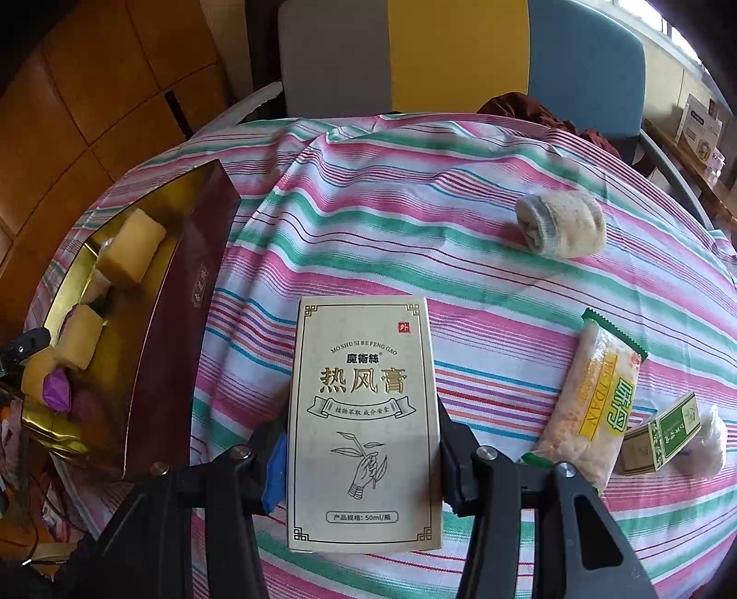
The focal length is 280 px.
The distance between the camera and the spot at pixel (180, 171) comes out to 0.354 m.
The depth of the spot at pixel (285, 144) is 0.280 m.
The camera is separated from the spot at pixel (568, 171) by 0.206 m.
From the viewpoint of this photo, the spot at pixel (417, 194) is 0.213 m away.
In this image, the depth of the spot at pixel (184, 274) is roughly 0.159 m.
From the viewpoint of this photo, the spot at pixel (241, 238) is 0.212 m away.
